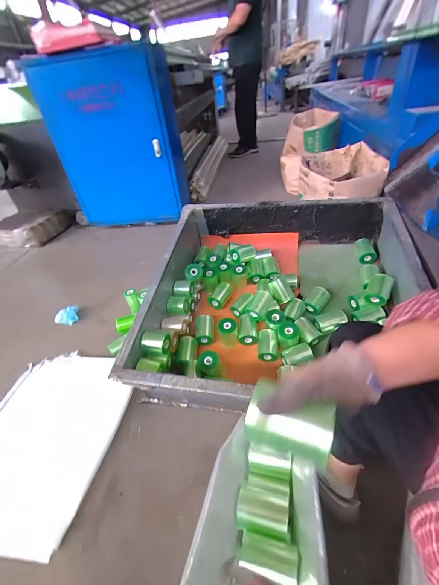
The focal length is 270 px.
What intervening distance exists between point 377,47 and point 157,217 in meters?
1.86

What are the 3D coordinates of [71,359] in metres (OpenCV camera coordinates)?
(-0.516, 0.235, 0.948)

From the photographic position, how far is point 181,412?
77.0 centimetres

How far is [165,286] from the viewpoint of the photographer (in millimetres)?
956

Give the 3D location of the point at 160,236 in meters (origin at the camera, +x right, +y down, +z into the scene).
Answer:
(-0.341, -0.323, 1.580)

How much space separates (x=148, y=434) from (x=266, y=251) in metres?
0.77

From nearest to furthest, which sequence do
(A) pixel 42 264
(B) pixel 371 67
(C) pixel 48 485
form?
1. (C) pixel 48 485
2. (A) pixel 42 264
3. (B) pixel 371 67

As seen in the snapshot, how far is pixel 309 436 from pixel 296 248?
3.273ft

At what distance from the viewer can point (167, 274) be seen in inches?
37.20

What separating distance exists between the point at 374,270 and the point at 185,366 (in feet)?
2.39

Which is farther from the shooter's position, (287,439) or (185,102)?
(185,102)

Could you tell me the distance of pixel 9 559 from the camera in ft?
1.88

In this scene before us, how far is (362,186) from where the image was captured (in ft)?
3.36

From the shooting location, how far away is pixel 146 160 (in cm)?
141.3

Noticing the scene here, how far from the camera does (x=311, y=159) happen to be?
1.21 metres

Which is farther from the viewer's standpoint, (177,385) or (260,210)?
(260,210)

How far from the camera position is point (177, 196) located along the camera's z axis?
1607mm

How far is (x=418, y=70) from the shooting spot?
932 mm

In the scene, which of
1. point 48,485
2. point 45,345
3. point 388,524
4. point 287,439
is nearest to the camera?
point 287,439

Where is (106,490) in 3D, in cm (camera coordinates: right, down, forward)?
(-26.5, 46.6, 63.8)

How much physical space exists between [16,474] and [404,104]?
1.71 m

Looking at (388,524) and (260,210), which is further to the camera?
(260,210)

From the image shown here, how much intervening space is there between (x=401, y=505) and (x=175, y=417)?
0.54 m
